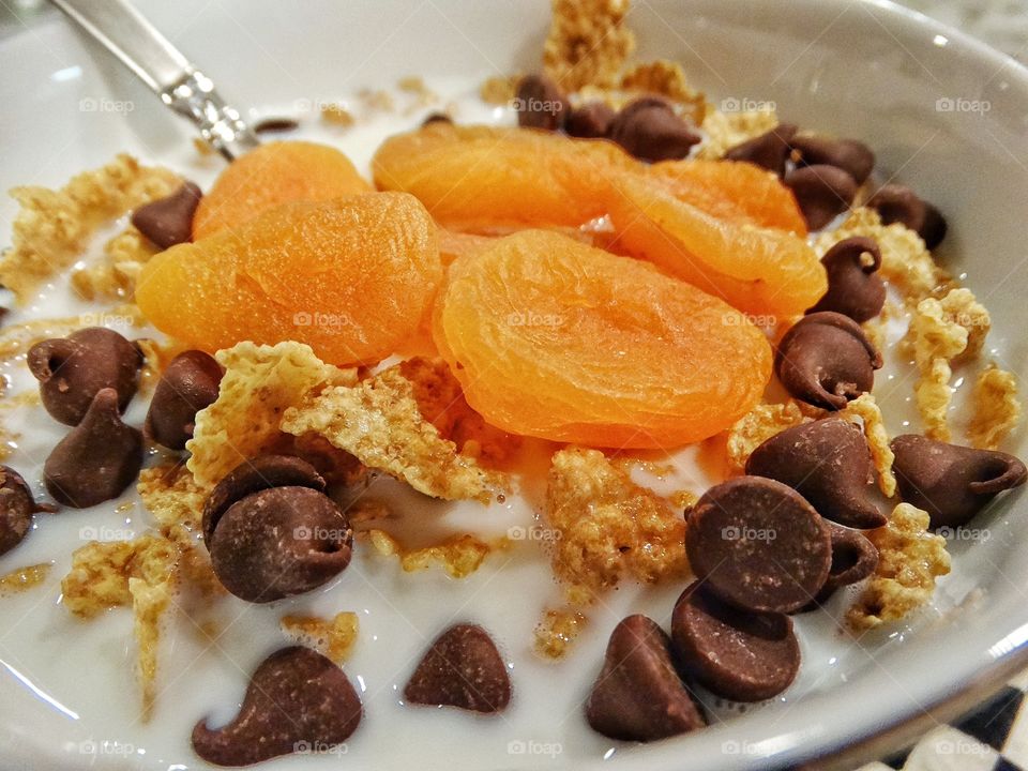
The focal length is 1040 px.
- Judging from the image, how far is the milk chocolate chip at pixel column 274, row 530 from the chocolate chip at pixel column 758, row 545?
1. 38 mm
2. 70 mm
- 1.
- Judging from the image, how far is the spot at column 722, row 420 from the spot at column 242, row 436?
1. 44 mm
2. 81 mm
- 1.
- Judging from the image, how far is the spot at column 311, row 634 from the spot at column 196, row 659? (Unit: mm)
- 10 mm
